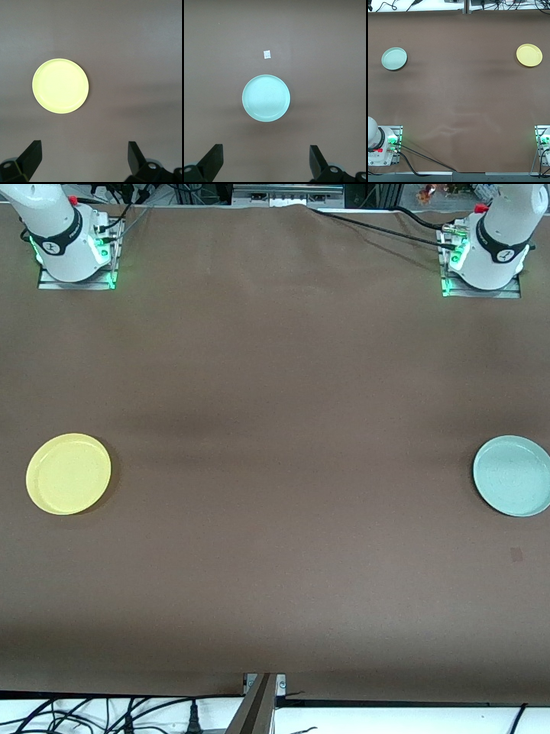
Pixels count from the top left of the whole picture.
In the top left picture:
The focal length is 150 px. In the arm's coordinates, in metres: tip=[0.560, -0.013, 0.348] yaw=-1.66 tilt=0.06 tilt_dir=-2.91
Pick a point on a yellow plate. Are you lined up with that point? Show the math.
Yellow plate: pixel (60, 86)
Spot straight below the gripper: (90, 90)
Gap right in the picture ~ -0.098 m
Gap up in the picture ~ 0.018 m
Picture right, in the arm's axes = (cos(yaw), sin(yaw)) = (cos(-1.66), sin(-1.66)) = (-0.089, -0.996)
Picture up, in the arm's axes = (-sin(yaw), cos(yaw)) = (0.996, -0.089)
Move = gap right * picture right + gap up * picture up = -0.098 * (-0.089, -0.996) + 0.018 * (0.996, -0.089) = (0.027, 0.096) m
Target = tip + move = (0.560, -0.013) + (0.027, 0.096) = (0.587, 0.083) m
Distance to move = sqrt(0.027**2 + 0.096**2) = 0.100 m
Lined up (within 0.02 m)? 0.100 >= 0.02, so no
